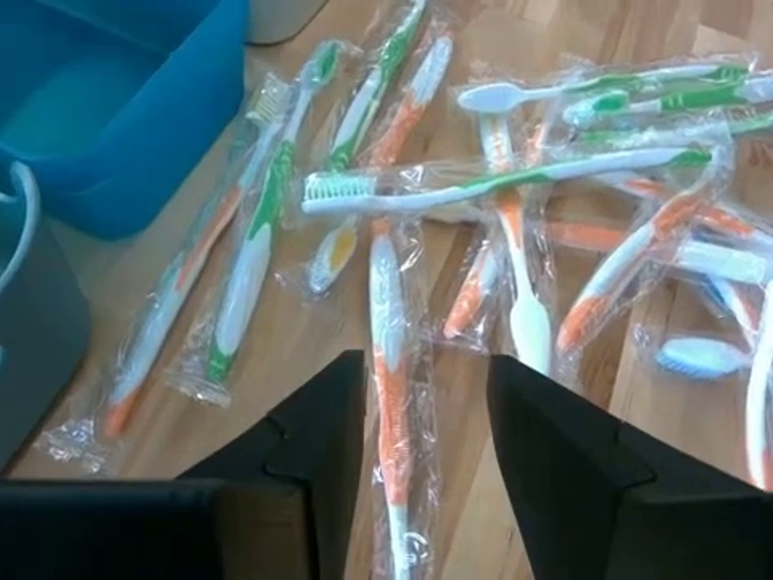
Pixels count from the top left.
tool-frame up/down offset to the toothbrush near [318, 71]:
up 7 cm
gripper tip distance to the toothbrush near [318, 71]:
22 cm
